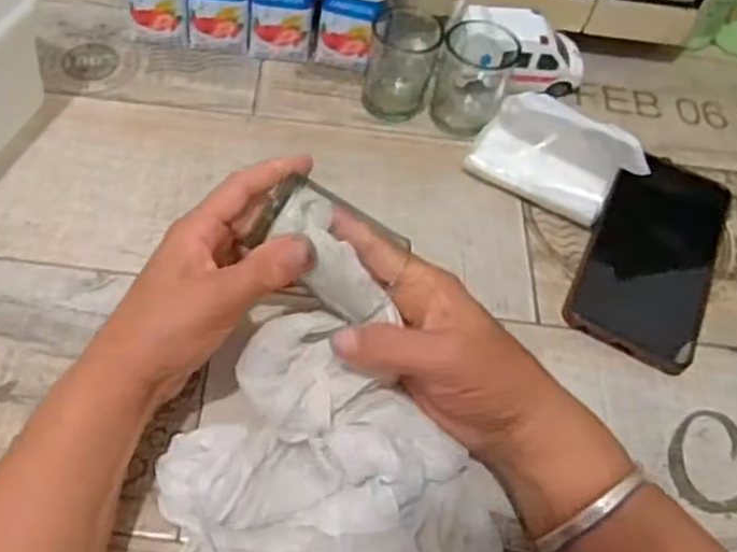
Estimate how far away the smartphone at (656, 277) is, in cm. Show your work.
Edge pixels: (691, 170), (623, 353)
True size parallel to the image plane ≈ 13.1 cm
Apparent size = √((691 − 623)² + (353 − 170)²) = 195 px
Focal length ≈ 730 px
Depth = focal length × true size / apparent size = 730 × 13.1 / 195 = 49.0 cm
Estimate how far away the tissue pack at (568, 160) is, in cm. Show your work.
Edge pixels: (501, 106), (648, 174)
True size parallel to the image plane ≈ 11.4 cm
Apparent size = √((648 − 501)² + (174 − 106)²) = 162 px
Depth = focal length × true size / apparent size = 730 × 11.4 / 162 = 51.4 cm
